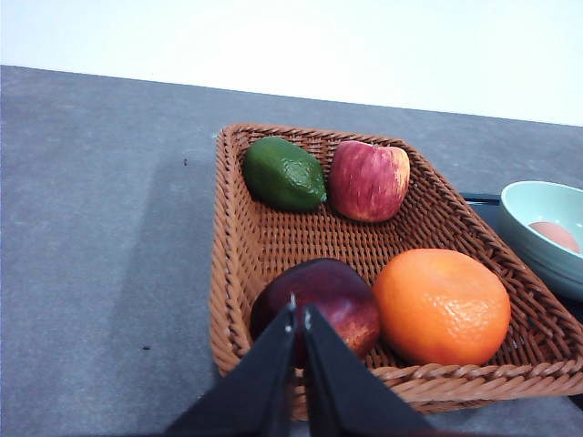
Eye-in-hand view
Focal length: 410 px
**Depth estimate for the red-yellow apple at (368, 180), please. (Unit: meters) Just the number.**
0.340

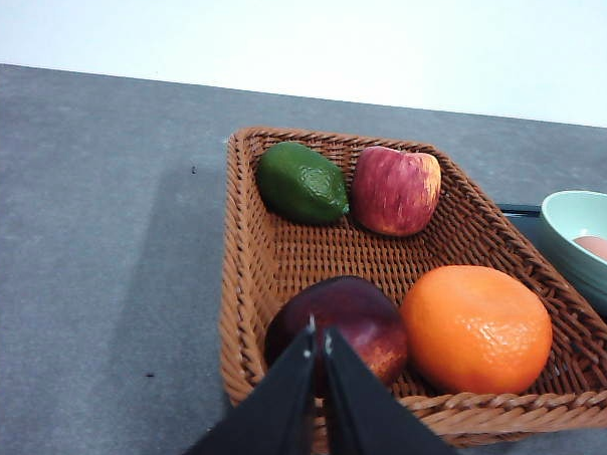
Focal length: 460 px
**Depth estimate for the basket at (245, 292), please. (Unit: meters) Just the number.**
0.215

